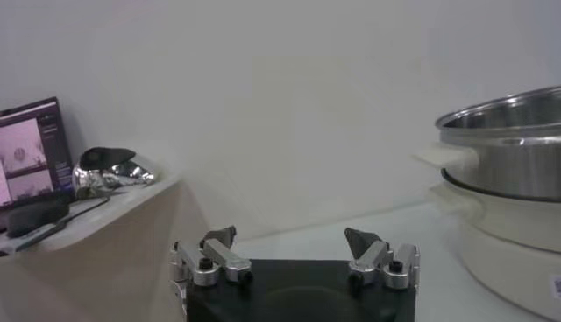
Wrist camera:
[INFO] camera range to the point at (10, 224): 46.4 cm
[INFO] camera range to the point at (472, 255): 38.0 cm
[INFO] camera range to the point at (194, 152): 71.8 cm
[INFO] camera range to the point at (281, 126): 67.8 cm
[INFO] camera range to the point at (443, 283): 41.1 cm
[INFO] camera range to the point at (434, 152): 35.9 cm
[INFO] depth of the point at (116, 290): 84.3 cm
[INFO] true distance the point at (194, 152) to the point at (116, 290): 50.2 cm
